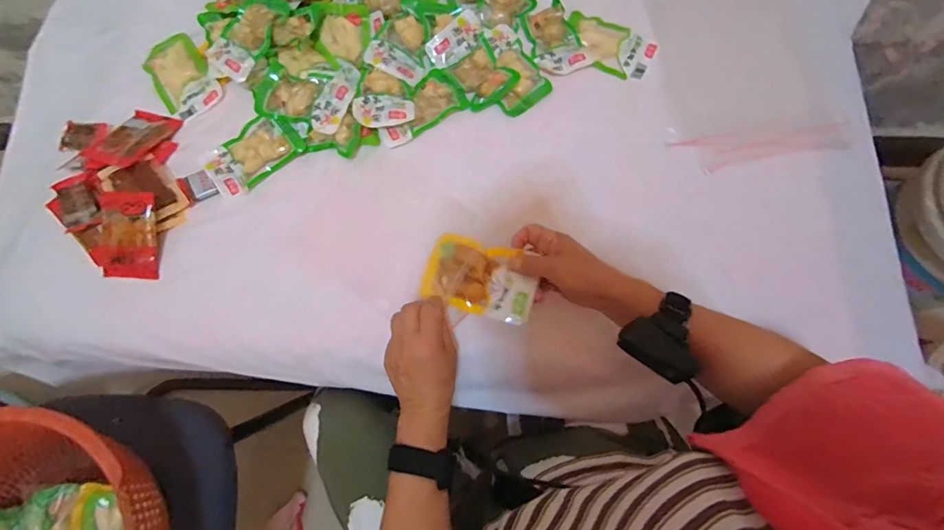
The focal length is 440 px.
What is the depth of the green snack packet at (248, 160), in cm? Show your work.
Edges: (212, 182), (291, 126)
True span: about 12.8 cm
Span in the image = sqrt((291 - 212)^2 + (182 - 126)^2) = 97 px
Distance = focal length * true span / span in the image = 440 * 12.8 / 97 = 58.1 cm
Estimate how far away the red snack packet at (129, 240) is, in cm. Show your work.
Edges: (129, 192), (129, 278)
True span: about 10.9 cm
Span in the image = 278 - 192 = 86 px
Distance = focal length * true span / span in the image = 440 * 10.9 / 86 = 55.8 cm
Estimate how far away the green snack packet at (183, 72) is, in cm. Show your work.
Edges: (159, 43), (204, 111)
True span: about 11.9 cm
Span in the image = sqrt((204 - 159)^2 + (111 - 43)^2) = 82 px
Distance = focal length * true span / span in the image = 440 * 11.9 / 82 = 63.9 cm
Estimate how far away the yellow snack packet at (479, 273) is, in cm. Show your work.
Edges: (420, 282), (538, 282)
True span: about 13.2 cm
Span in the image = 538 - 420 = 118 px
Distance = focal length * true span / span in the image = 440 * 13.2 / 118 = 49.2 cm
